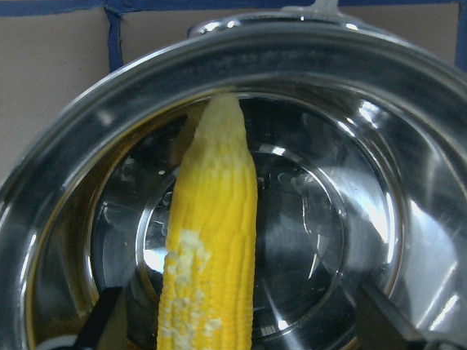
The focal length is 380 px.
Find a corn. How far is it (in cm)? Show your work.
Pixel: (206, 298)
Endpoints: (169, 222), (255, 226)
Size in the image = sqrt((255 - 169)**2 + (226 - 222)**2) = 86 px
True size ~ 4.4 cm
Distance = focal length * true size / size in the image = 380 * 4.4 / 86 = 19.4 cm
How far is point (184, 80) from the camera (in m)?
0.14
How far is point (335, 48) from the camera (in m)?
0.13
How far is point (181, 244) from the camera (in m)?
0.19
